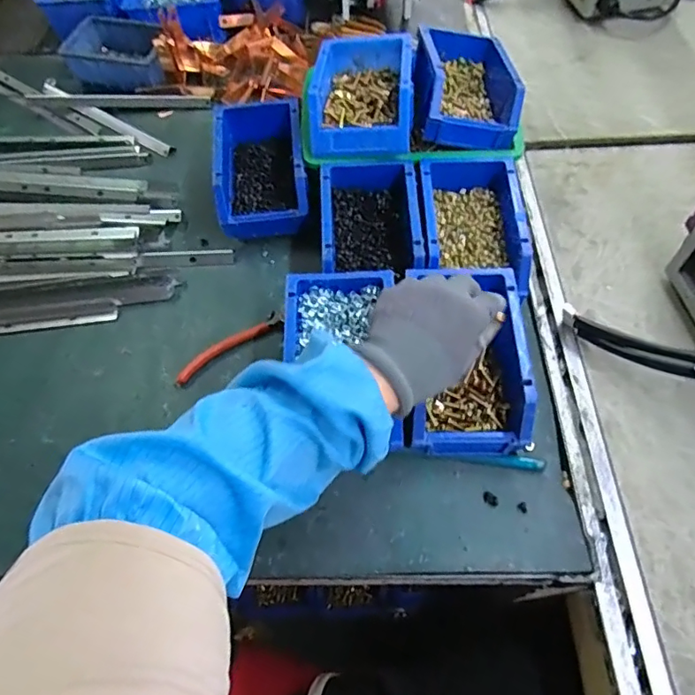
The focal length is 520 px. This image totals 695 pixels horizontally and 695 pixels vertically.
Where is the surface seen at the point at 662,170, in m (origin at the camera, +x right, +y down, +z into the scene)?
(0.416, -0.234, 0.682)

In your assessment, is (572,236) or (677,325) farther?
(572,236)

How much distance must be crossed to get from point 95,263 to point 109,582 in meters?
0.453

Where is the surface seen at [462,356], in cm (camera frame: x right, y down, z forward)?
(8.4, 0.7, 37.6)

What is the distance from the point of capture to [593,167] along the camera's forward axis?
668 millimetres

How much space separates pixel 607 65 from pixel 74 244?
0.798 m

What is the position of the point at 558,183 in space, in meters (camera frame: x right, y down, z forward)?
(0.269, -0.209, 0.660)

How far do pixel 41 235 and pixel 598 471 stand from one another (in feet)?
2.072

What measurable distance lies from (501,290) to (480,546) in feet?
0.731

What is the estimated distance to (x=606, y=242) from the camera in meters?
0.613

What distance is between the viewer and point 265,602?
0.742m

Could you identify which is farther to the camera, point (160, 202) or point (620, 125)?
point (620, 125)

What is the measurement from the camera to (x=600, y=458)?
0.477 meters

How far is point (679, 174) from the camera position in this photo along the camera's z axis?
67.8 cm

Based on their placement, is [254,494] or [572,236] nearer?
[254,494]

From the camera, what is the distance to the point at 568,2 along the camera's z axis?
0.846 meters

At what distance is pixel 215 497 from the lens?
301mm

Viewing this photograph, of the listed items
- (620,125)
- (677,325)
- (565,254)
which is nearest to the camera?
(677,325)

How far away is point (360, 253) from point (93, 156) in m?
0.412

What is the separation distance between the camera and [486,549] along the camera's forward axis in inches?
16.62

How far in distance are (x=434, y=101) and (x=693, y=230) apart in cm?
29.1

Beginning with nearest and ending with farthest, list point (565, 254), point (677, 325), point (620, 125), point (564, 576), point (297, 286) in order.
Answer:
point (564, 576)
point (297, 286)
point (677, 325)
point (565, 254)
point (620, 125)

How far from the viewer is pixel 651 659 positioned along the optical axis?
1.307 ft
